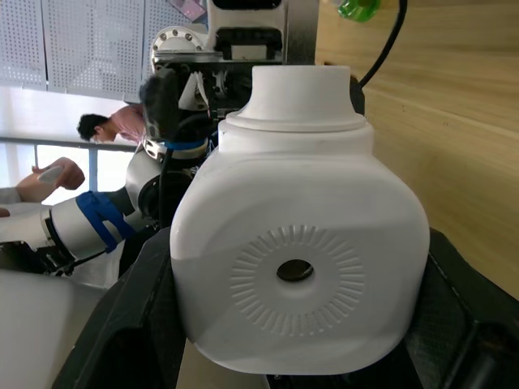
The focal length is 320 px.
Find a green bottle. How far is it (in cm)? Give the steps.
Location: (361, 11)
Endpoints: (338, 11), (375, 11)
Apparent size = 375 - 338 = 37 px
Physical size: about 4.0 cm
Distance from the camera = focal length * physical size / apparent size = 320 * 4.0 / 37 = 34.6 cm
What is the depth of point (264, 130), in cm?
6.7
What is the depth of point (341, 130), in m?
0.067
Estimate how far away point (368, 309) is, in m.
0.074
